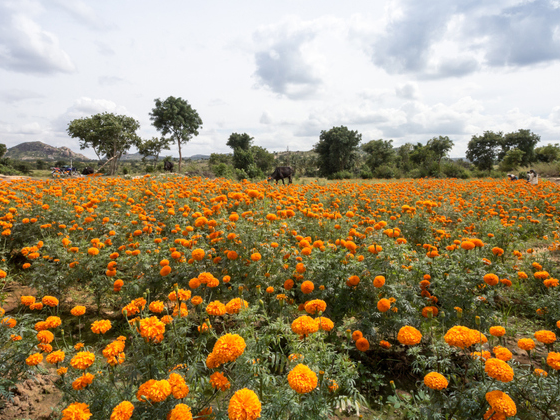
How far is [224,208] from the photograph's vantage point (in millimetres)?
5106

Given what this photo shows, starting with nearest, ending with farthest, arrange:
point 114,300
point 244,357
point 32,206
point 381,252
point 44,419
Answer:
point 244,357 → point 44,419 → point 381,252 → point 114,300 → point 32,206

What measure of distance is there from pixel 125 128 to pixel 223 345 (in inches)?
1576

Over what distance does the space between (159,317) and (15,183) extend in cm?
659

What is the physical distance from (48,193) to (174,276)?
452cm

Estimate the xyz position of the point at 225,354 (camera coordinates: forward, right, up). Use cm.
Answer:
(151, -30, -79)

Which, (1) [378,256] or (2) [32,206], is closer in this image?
(1) [378,256]

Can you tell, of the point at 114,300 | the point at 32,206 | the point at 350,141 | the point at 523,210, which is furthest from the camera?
the point at 350,141

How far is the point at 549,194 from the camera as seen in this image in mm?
8408

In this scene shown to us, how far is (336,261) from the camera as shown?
3.13m

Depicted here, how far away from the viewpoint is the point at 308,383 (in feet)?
4.77

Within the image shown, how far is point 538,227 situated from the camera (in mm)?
6986

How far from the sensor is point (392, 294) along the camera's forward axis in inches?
109

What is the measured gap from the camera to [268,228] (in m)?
3.74

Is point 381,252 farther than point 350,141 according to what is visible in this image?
No

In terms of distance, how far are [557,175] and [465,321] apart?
27.5 m

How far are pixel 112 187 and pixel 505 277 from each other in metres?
8.09

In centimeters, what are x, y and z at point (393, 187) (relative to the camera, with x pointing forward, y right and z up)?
(1014, 405, 80)

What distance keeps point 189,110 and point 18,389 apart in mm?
38668

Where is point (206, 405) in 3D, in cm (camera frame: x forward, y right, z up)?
(171, -46, -121)

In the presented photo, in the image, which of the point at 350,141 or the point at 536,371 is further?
the point at 350,141

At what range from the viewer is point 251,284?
3.20 metres

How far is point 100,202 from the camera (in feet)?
17.7
